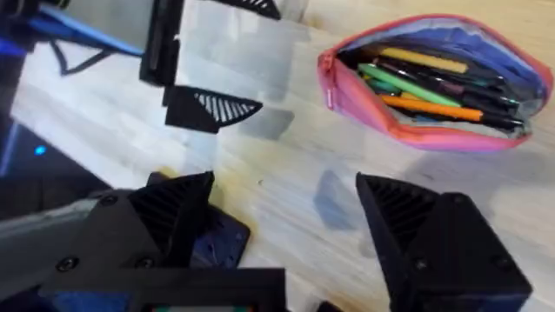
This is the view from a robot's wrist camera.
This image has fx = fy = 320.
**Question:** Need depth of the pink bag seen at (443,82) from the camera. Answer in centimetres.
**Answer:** 31.7 cm.

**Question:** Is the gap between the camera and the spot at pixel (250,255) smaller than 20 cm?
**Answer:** No.

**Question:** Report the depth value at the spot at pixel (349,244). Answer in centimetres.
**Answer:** 40.0 cm.

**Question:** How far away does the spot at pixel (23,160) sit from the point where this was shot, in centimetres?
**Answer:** 143.9 cm.

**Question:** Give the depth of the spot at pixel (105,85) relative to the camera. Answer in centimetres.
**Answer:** 58.3 cm.

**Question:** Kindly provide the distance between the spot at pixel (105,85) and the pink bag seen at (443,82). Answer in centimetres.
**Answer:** 55.2 cm.

